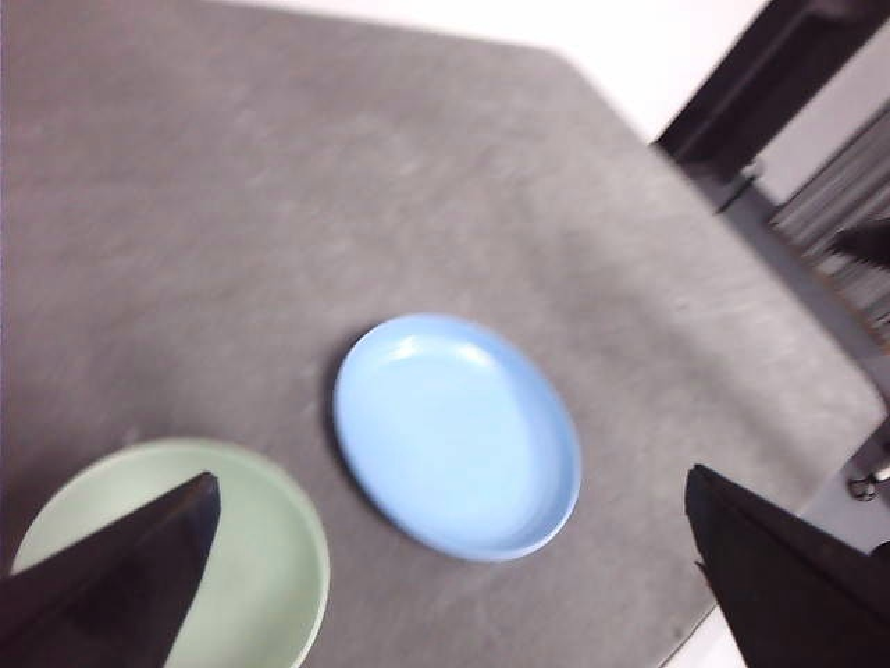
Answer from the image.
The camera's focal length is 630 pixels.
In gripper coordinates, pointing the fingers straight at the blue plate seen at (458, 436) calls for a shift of 1 millimeter to the right and 173 millimeters down.
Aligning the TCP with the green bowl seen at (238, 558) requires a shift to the left.
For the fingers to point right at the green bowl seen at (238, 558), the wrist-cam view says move down.
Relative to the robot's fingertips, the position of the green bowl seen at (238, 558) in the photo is lower.
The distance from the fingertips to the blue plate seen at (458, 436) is 366 millimeters.
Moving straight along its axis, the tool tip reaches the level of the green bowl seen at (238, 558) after 188 millimeters.
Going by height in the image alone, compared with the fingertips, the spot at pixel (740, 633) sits lower.
